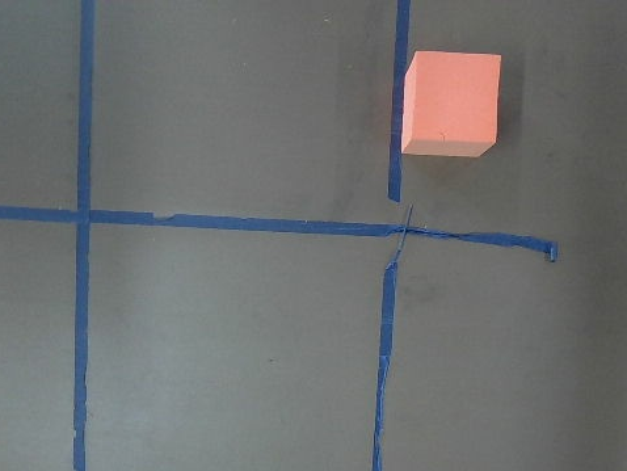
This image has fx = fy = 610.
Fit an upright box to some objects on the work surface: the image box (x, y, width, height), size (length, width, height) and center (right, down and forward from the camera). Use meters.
- orange cube: [401, 51, 100, 106]; [0.066, 0.064, 0.060]; [0.099, -0.092, 0.464] m

